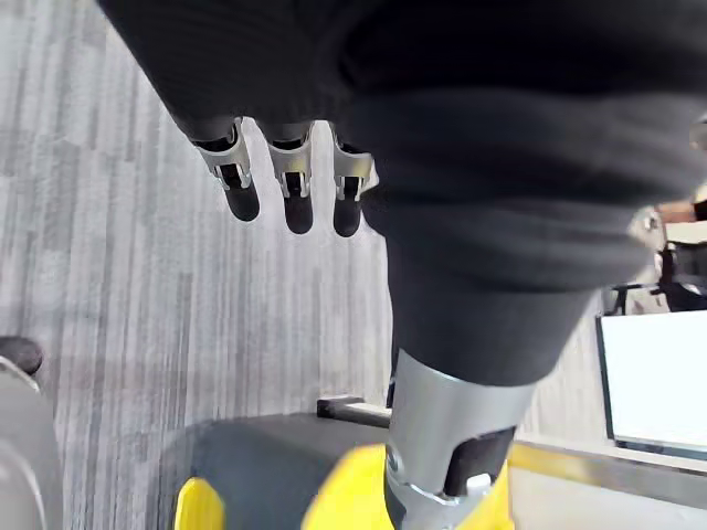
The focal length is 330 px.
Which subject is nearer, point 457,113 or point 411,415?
point 457,113

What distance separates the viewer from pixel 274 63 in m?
0.068

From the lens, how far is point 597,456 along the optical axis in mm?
393

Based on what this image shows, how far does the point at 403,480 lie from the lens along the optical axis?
0.263ft

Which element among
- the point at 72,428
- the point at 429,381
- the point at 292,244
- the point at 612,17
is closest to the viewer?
the point at 612,17

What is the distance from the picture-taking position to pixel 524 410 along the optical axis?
0.071 m

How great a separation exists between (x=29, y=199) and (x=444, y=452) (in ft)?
2.112

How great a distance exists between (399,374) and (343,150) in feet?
0.296

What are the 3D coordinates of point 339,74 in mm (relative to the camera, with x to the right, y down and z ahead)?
(-4, -36, 60)

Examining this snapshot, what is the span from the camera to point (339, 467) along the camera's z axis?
343 mm

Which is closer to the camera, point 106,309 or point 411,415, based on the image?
point 411,415

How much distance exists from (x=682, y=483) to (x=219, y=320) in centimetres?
66.3

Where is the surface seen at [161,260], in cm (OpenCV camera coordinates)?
(-33.8, -2.4, 56.5)

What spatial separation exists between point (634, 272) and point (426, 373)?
0.042m

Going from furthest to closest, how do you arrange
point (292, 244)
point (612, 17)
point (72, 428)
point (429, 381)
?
point (292, 244)
point (72, 428)
point (429, 381)
point (612, 17)

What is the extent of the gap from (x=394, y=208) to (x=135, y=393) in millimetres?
608

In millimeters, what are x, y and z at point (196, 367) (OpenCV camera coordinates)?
(-284, 159, 572)

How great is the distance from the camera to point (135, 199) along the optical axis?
1.807 ft

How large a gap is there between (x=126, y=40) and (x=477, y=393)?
0.097 meters

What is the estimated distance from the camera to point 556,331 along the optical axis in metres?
0.062

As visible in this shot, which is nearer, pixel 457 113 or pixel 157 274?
pixel 457 113

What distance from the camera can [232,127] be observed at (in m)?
0.122

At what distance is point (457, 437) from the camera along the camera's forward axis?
0.069m
